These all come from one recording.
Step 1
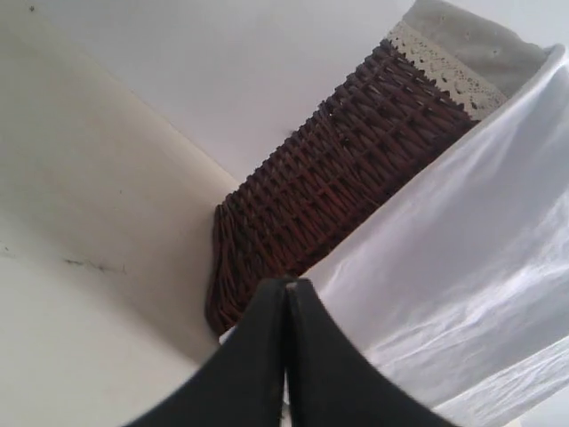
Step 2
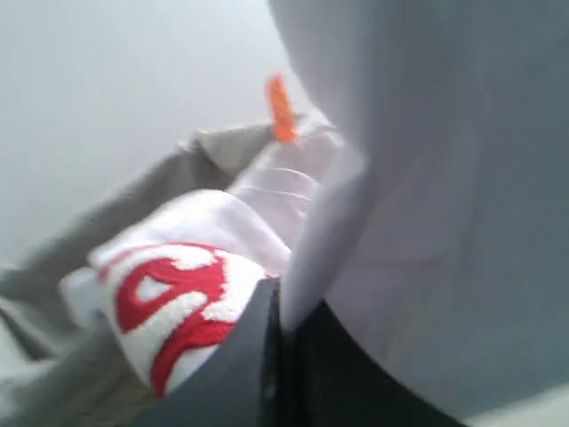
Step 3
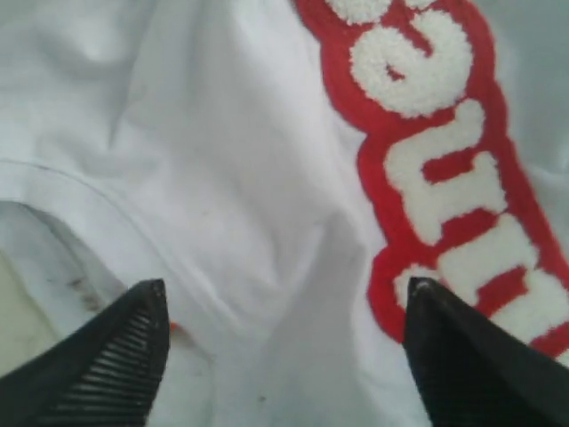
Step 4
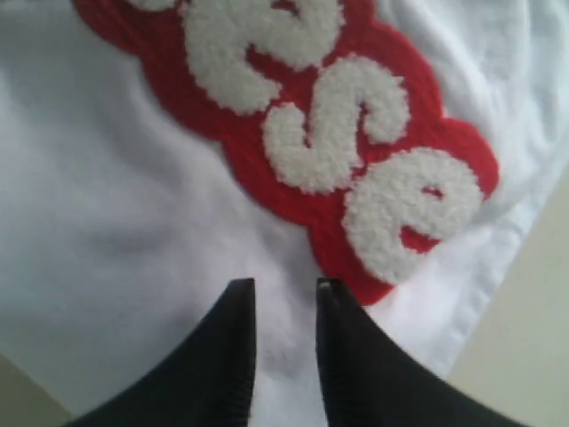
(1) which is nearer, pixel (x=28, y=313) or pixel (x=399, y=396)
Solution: pixel (x=399, y=396)
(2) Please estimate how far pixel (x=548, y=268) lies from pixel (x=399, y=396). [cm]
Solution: 18.2 cm
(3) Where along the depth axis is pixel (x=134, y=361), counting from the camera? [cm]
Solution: 13.5 cm
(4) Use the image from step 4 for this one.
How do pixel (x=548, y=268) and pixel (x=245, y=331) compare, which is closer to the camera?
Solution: pixel (x=245, y=331)
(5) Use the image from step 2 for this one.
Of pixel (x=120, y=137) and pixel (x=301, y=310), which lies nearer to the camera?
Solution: pixel (x=301, y=310)
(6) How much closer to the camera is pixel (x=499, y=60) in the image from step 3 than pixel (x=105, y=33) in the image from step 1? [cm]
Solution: 42.5 cm
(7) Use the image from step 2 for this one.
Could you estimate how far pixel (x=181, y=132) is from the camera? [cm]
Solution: 65.1 cm
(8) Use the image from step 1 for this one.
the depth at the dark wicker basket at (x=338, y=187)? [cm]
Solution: 39.0 cm
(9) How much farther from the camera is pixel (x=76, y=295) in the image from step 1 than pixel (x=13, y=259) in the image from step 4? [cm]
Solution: 21.3 cm
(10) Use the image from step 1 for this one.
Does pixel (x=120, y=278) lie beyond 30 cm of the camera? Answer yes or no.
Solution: yes
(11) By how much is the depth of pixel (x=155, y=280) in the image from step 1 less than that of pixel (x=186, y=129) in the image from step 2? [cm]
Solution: 24.6 cm
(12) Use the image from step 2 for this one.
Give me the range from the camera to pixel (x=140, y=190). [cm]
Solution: 54.3 cm
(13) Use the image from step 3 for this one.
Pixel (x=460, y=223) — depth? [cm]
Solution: 18.3 cm
